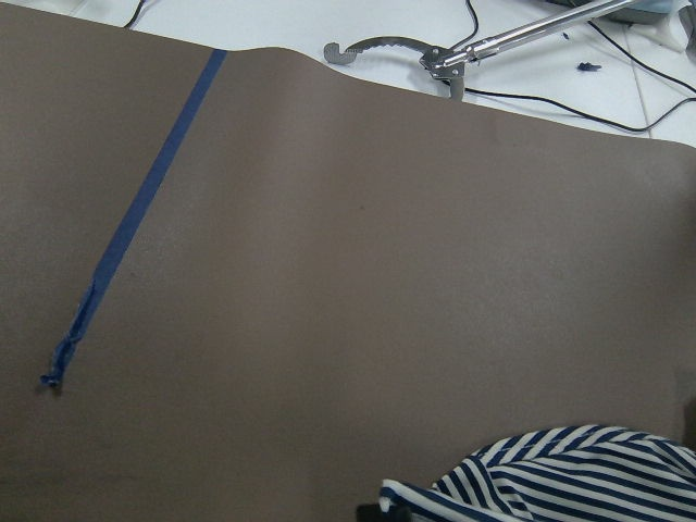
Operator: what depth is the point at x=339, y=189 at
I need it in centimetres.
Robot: Looks like 30.5 centimetres.
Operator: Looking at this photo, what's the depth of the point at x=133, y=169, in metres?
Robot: 0.294 metres, roughly.
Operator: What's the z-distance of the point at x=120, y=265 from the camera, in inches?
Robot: Maybe 10.2 inches.
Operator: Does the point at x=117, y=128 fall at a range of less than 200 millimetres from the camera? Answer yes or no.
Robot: no
